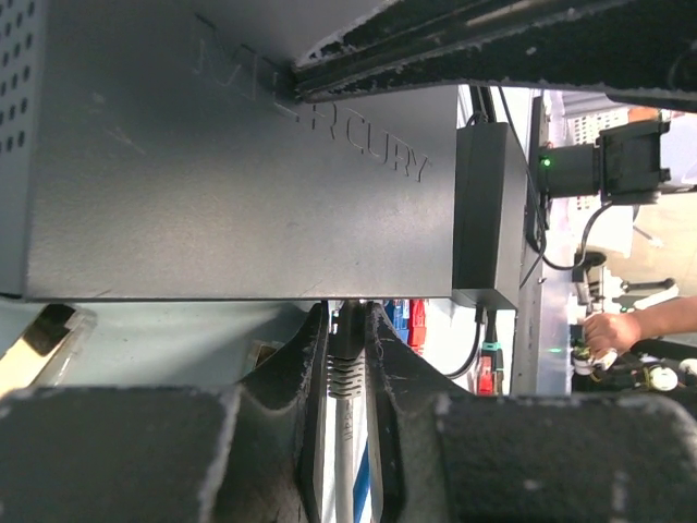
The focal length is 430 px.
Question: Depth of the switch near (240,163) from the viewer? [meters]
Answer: I'd estimate 0.093 meters.

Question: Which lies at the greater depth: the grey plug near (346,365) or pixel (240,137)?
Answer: The grey plug near (346,365) is the farther one.

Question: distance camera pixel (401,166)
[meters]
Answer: Its depth is about 0.151 meters.

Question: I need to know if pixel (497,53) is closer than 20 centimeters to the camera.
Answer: Yep

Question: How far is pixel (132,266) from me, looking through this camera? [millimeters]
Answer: Roughly 72 millimeters from the viewpoint.

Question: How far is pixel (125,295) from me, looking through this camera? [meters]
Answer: Looks like 0.071 meters.

